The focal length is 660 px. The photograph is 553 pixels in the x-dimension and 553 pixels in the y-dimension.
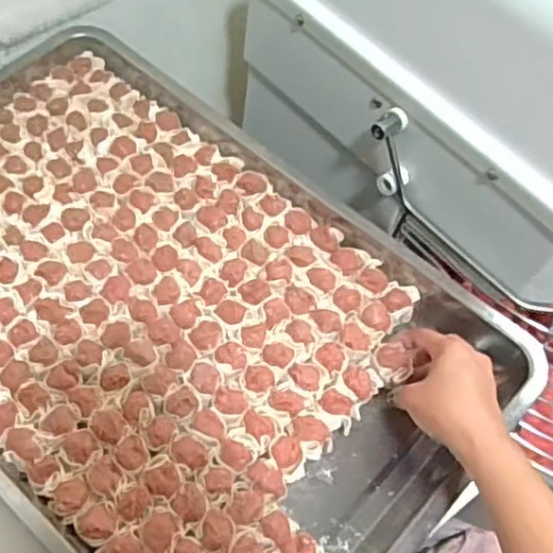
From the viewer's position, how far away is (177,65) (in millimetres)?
890

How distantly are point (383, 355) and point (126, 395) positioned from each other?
0.713ft

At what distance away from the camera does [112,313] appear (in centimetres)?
56.4

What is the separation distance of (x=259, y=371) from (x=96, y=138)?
294 mm

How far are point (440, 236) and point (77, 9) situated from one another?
1.505 feet

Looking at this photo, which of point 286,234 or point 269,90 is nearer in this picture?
point 286,234

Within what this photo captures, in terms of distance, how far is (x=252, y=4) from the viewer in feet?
2.567

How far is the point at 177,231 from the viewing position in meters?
0.615

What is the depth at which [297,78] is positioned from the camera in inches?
31.32

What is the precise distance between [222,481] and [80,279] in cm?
21.9

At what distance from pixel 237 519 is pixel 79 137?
0.401 metres

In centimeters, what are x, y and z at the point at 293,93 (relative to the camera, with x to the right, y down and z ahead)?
(1.7, -21.5, 81.5)

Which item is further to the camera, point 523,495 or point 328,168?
point 328,168

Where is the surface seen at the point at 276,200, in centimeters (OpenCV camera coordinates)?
(-0.2, -7.0, 63.8)

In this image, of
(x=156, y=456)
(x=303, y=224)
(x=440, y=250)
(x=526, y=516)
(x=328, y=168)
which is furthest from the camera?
(x=328, y=168)

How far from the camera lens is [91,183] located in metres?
0.630

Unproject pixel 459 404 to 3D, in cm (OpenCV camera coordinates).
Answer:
(12.5, 8.9, 47.1)

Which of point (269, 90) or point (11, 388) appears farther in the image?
point (269, 90)

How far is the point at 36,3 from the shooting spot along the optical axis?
0.681 metres

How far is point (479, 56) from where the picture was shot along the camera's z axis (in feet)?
2.097

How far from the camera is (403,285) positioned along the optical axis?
2.034 ft

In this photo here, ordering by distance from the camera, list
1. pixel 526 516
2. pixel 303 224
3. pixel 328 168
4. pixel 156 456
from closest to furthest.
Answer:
1. pixel 526 516
2. pixel 156 456
3. pixel 303 224
4. pixel 328 168

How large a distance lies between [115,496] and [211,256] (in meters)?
0.229
